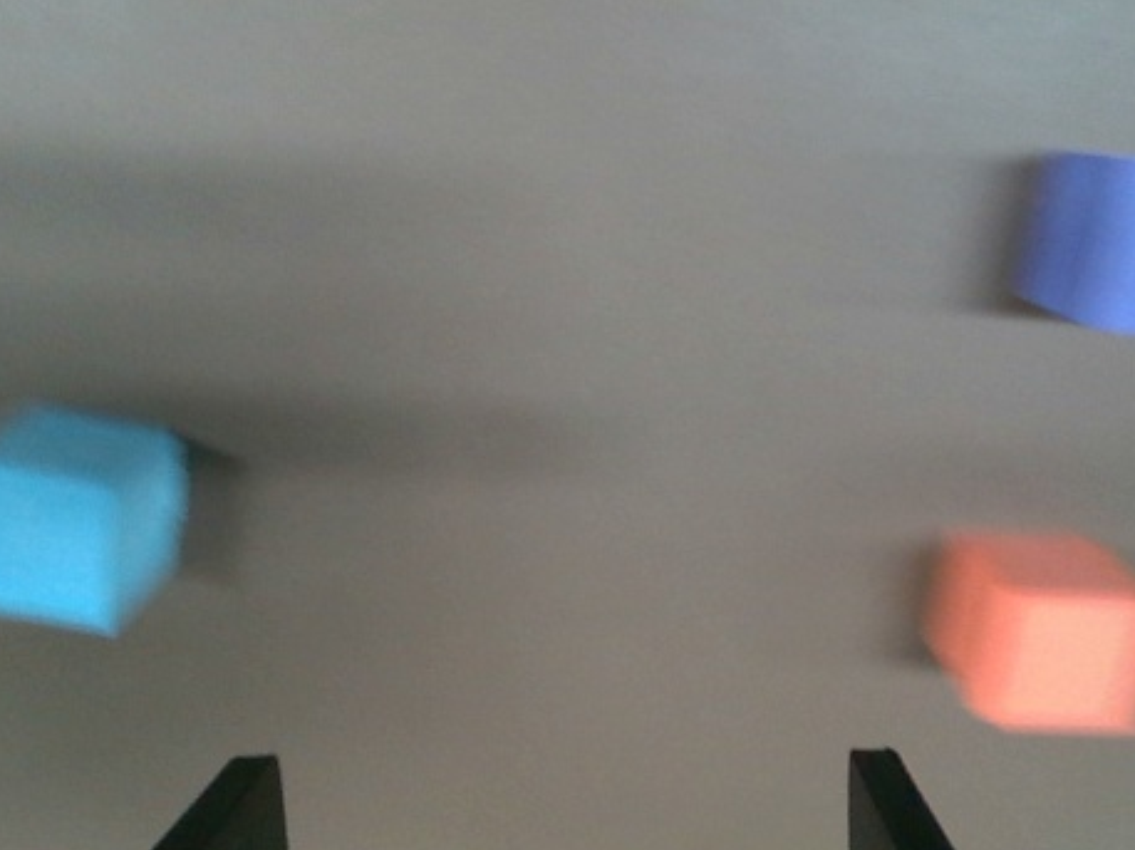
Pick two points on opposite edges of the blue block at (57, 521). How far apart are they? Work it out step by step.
Actual size ≈ 8.8 cm
Edges: (41, 621), (76, 411)
Size in pixels = √((76 − 41)² + (621 − 411)²) = 213 px
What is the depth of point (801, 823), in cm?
48.9
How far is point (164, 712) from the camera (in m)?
0.463
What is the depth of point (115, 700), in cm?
46.1
